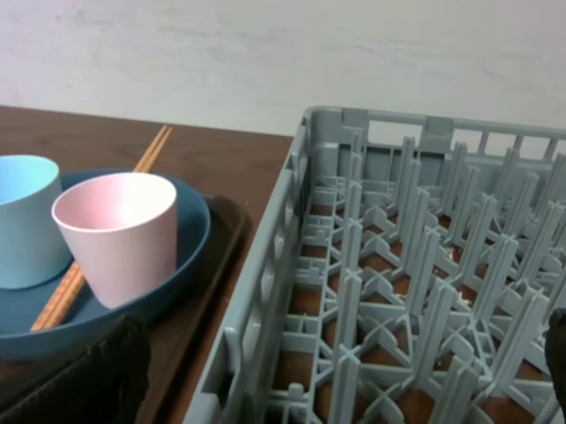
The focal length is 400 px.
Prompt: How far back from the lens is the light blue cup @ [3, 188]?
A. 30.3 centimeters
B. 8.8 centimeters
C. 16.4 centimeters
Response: A

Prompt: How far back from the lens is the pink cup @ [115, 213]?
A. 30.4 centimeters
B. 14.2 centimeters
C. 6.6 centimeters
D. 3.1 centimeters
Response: A

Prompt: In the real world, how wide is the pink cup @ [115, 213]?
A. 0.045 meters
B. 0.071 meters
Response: B

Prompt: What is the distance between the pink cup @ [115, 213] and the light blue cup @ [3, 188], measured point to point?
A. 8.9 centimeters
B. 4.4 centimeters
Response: A

